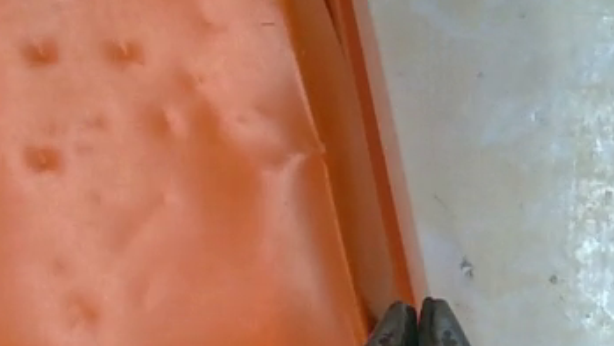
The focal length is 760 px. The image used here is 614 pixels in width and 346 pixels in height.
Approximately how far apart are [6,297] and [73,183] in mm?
35

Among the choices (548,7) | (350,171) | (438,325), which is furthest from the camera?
(548,7)

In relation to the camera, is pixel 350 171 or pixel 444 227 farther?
pixel 444 227

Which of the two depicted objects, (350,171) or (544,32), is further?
(544,32)

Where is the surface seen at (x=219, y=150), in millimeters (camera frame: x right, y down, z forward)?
(-19, -5, 175)

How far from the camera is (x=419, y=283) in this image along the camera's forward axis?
0.219 metres

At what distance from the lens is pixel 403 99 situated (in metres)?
0.207

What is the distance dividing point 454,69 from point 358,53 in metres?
0.027

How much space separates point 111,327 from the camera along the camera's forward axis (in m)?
0.191

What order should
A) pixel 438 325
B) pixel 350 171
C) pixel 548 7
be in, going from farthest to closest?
pixel 548 7, pixel 350 171, pixel 438 325

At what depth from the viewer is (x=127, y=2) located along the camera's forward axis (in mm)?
173

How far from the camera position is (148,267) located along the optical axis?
185 mm

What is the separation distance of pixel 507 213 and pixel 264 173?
0.254ft

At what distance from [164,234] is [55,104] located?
0.037 m

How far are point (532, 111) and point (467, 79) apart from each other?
0.79 inches

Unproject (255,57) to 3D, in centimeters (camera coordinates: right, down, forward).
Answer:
(-1.0, -2.5, 16.8)

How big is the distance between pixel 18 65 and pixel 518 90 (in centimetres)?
12.2

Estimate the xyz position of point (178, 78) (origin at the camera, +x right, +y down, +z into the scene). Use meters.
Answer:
(-0.027, -0.020, 0.174)

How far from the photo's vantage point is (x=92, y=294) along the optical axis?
0.190 m

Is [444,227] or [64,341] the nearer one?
[64,341]

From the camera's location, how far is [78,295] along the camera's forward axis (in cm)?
19.1

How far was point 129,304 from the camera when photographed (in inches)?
7.42

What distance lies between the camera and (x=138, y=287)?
18.7 centimetres
